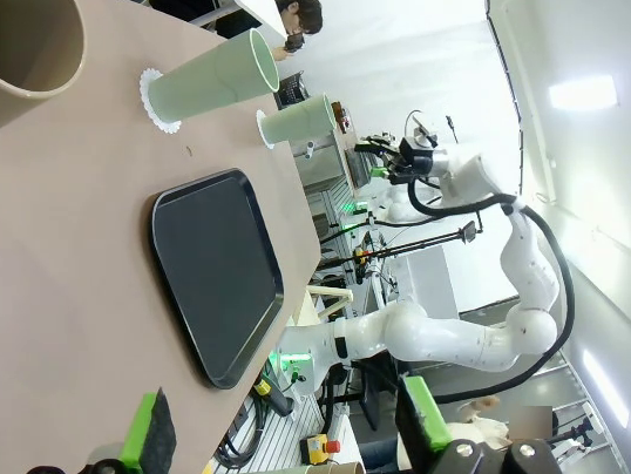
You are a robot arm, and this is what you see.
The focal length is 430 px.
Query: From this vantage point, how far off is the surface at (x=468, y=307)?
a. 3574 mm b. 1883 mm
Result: a
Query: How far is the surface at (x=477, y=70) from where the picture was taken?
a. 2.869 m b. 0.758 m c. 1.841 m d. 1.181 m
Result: a
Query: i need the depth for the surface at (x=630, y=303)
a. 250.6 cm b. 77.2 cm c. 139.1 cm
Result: a
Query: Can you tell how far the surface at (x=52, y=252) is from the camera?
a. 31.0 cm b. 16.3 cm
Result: a
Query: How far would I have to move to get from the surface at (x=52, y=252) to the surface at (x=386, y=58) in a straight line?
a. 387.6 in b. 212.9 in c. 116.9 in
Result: c
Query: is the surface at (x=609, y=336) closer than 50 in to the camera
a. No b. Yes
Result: a
